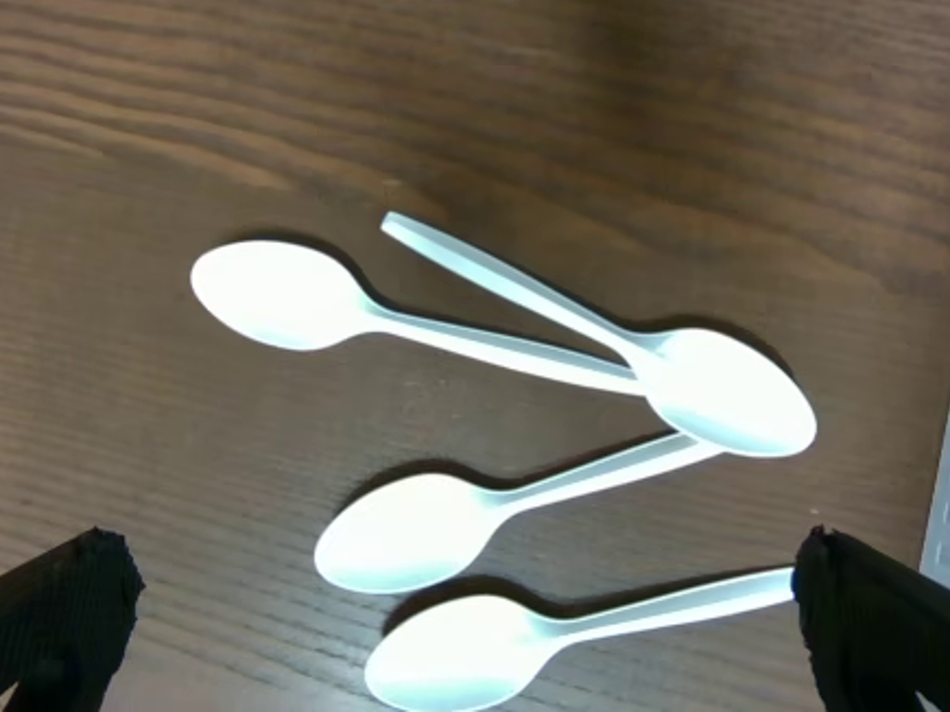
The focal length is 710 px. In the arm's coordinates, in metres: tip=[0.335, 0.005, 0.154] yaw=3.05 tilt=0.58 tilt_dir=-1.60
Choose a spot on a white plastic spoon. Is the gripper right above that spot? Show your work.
White plastic spoon: pixel (459, 658)
Spot straight below the gripper: (472, 468)
Offset right in the picture ≈ -0.004 m
Offset up in the picture ≈ -0.066 m
Picture right, in the arm's axes = (cos(yaw), sin(yaw)) = (cos(3.05), sin(3.05)) = (-0.996, 0.091)
Picture up, in the arm's axes = (-sin(yaw), cos(yaw)) = (-0.091, -0.996)
Move = offset right · picture right + offset up · picture up = -0.004 · (-0.996, 0.091) + (-0.066) · (-0.091, -0.996) = (0.010, 0.065) m
Goal = tip + move = (0.335, 0.005) + (0.010, 0.065) = (0.345, 0.070) m
Length of the move = √(0.010² + 0.065²) = 0.066 m
Lined up (within 0.02 m)? 0.066 ≥ 0.02, so no
